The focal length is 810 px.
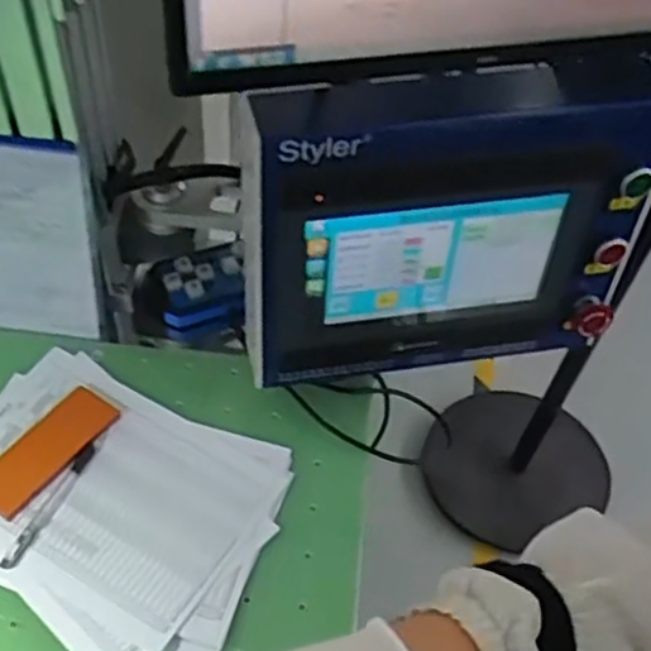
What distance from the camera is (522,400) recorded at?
1.678 meters

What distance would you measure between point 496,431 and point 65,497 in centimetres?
110.2

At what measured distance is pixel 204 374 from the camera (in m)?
0.849

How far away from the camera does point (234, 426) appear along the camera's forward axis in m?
0.803

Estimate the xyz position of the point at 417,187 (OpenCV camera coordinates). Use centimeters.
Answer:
(7.1, -10.5, 65.5)

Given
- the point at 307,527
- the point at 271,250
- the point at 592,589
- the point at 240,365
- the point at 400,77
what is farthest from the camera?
the point at 240,365

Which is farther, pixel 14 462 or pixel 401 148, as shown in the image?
pixel 14 462

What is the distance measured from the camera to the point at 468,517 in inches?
60.81

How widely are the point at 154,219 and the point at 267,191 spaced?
249mm

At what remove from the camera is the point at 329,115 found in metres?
0.595

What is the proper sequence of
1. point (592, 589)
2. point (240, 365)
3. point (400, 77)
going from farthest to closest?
point (240, 365) → point (400, 77) → point (592, 589)

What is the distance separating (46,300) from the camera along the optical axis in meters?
0.857

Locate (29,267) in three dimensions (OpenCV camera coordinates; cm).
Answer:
(-30.4, -5.9, 82.4)

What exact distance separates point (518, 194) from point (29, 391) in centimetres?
50.1

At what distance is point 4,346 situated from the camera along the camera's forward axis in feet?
2.729

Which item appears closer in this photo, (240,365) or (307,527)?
(307,527)

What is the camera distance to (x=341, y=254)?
68.5cm

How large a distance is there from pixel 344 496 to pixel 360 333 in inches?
6.32

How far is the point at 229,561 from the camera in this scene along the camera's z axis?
2.344ft

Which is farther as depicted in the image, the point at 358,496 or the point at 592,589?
the point at 358,496

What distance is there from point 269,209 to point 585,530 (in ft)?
1.241

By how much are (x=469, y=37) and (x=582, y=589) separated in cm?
39.8

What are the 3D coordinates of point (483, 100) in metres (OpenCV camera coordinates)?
(0.114, -0.162, 0.625)
